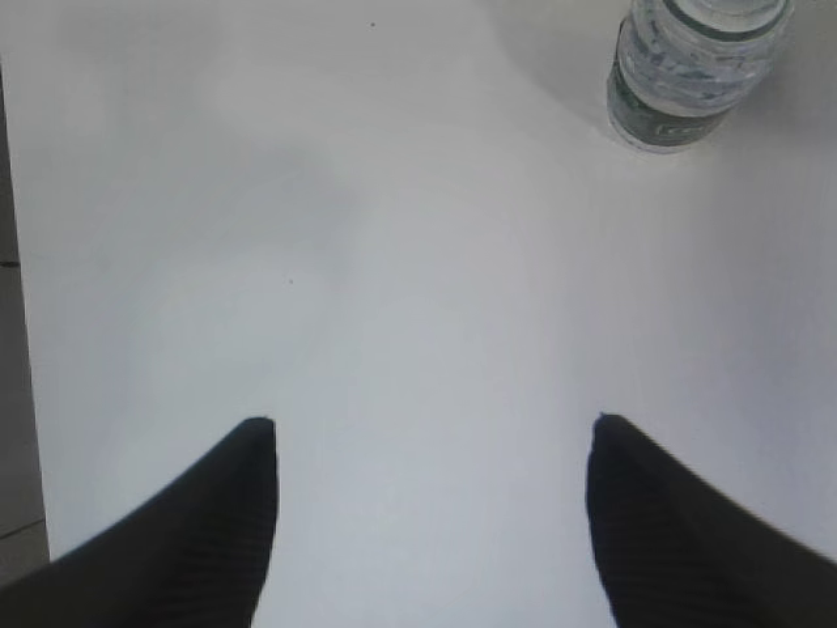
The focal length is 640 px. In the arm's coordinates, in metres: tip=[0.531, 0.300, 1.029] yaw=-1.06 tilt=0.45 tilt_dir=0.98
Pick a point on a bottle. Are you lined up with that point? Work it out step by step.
Bottle: pixel (688, 73)
Spot straight below the gripper: (520, 362)
Offset right in the image ≈ 0.069 m
Offset up in the image ≈ 0.116 m
Image right, in the arm's axes = (cos(yaw), sin(yaw)) = (cos(-1.06), sin(-1.06)) = (0.489, -0.872)
Image up, in the arm's axes = (-sin(yaw), cos(yaw)) = (0.872, 0.489)
Move = offset right * image right + offset up * image up = 0.069 * (0.489, -0.872) + 0.116 * (0.872, 0.489) = (0.135, -0.003) m
Target = tip + move = (0.531, 0.300) + (0.135, -0.003) = (0.666, 0.297) m
Distance to move = sqrt(0.135^2 + (-0.003)^2) = 0.135 m
Lined up (within 0.02 m)? 0.135 >= 0.02, so no
